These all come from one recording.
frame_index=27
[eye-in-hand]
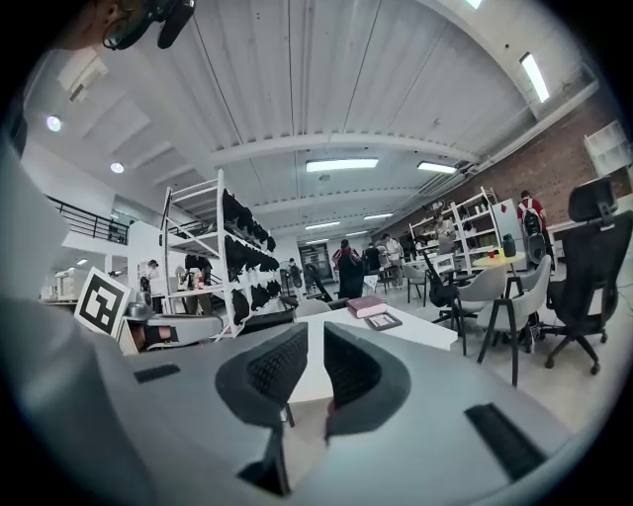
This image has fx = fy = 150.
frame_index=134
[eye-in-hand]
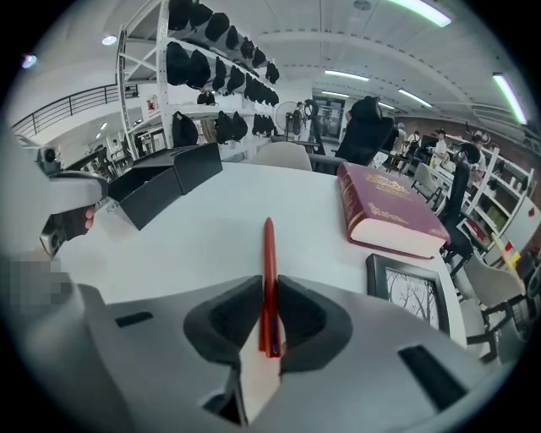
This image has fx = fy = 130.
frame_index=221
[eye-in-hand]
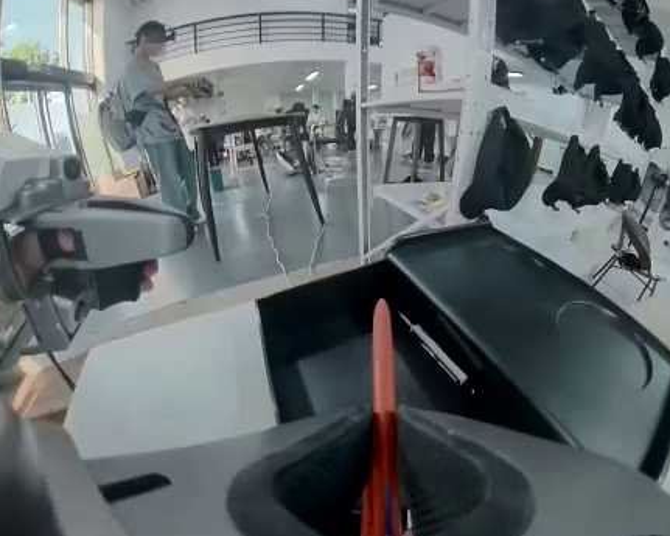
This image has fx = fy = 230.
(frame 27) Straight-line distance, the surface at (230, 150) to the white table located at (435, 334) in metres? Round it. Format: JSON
{"estimate_m": 2.6}
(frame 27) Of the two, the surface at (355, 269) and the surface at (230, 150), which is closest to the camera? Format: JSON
{"estimate": "surface at (355, 269)"}
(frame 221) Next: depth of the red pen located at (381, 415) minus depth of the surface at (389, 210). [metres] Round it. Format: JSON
{"estimate_m": -1.7}
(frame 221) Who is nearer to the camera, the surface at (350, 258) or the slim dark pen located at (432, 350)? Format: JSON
{"estimate": "slim dark pen located at (432, 350)"}
